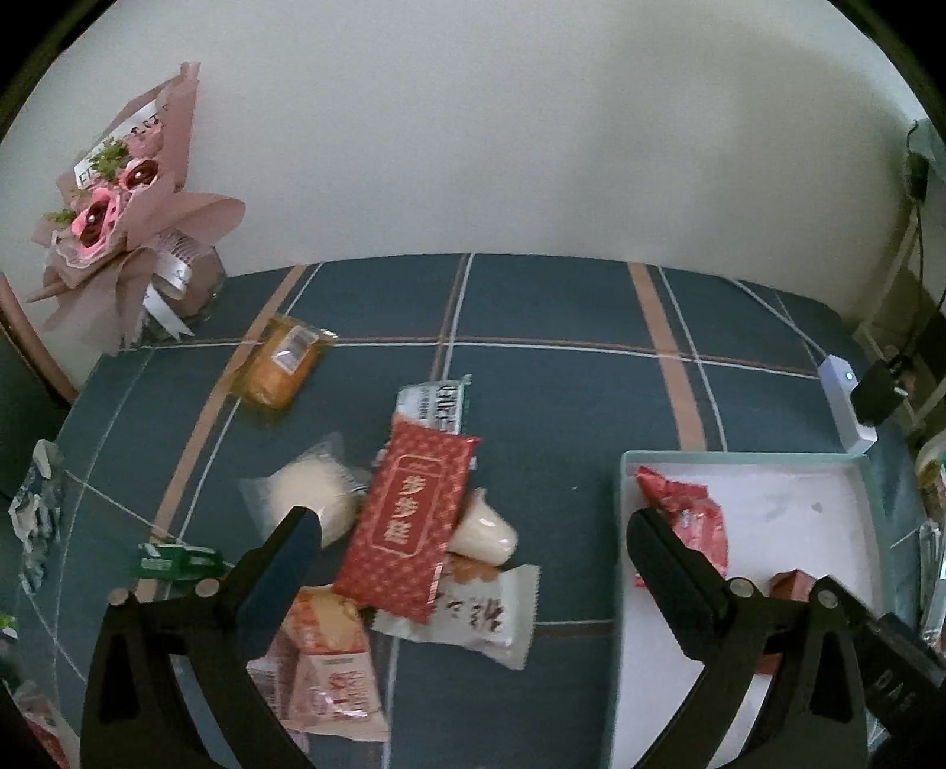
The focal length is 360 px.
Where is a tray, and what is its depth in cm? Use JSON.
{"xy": [738, 458], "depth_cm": 21.0}
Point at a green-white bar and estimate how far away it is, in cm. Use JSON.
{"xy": [437, 403], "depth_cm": 25.4}
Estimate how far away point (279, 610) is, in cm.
7.0
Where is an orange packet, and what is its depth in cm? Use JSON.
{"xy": [284, 367], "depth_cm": 27.2}
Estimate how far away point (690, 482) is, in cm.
22.6
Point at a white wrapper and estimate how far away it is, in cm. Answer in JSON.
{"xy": [473, 616], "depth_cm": 17.7}
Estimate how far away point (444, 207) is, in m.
0.37
